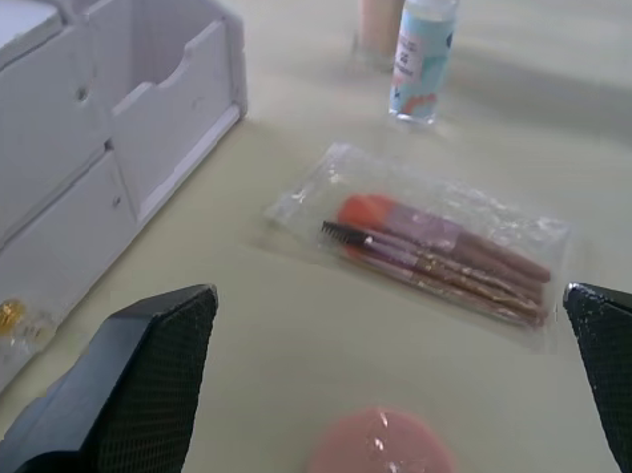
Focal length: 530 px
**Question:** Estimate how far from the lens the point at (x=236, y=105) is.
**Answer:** Around 32.6 cm

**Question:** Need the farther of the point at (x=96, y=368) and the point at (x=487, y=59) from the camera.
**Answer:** The point at (x=487, y=59)

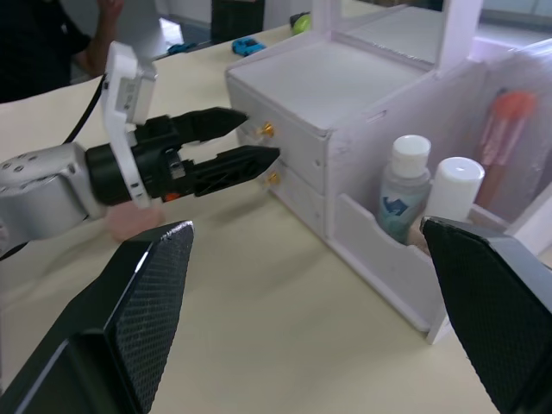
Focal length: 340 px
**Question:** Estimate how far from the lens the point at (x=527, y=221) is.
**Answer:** Around 19.9 cm

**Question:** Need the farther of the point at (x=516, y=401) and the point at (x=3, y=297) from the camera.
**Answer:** The point at (x=3, y=297)

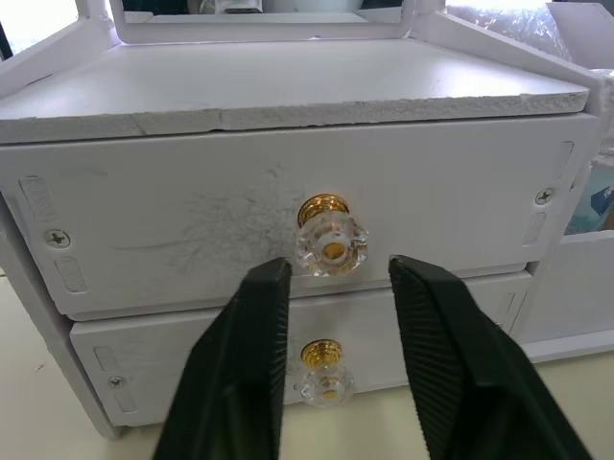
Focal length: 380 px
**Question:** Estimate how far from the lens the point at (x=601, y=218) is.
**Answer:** Around 15.4 cm

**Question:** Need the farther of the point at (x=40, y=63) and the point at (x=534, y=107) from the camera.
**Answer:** The point at (x=40, y=63)

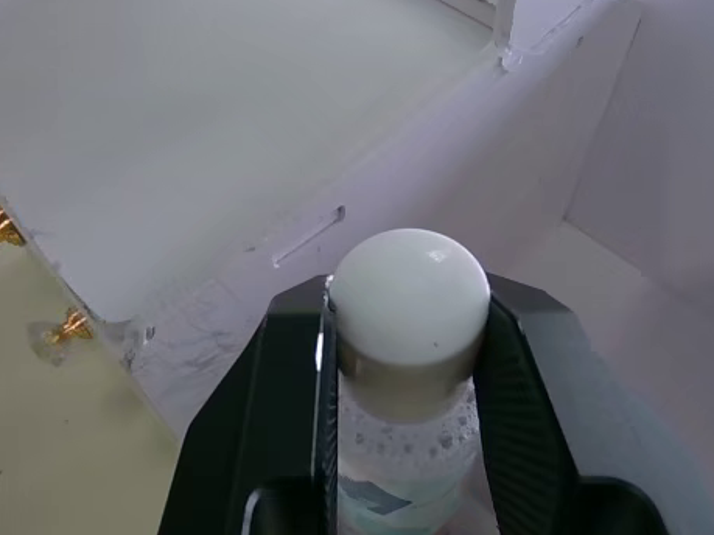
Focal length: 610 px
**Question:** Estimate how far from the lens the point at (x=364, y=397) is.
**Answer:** Around 9.5 cm

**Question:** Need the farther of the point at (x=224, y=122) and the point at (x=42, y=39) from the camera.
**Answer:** The point at (x=42, y=39)

